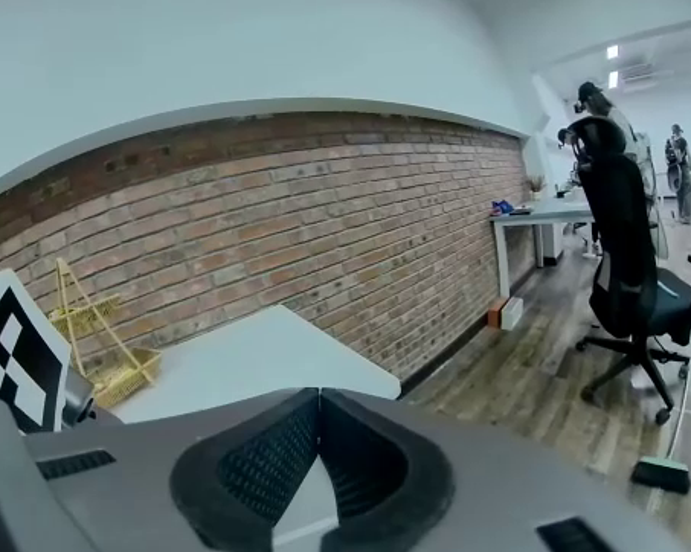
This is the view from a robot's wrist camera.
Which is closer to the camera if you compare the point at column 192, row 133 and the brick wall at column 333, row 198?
The point at column 192, row 133.
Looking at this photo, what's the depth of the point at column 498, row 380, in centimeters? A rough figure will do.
Roughly 110 centimeters.
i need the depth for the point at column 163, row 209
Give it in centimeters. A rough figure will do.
Roughly 59 centimeters.
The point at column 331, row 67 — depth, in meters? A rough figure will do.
Roughly 0.73 meters.
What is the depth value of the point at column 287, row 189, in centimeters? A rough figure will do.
Roughly 80 centimeters.
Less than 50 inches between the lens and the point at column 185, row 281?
Yes.
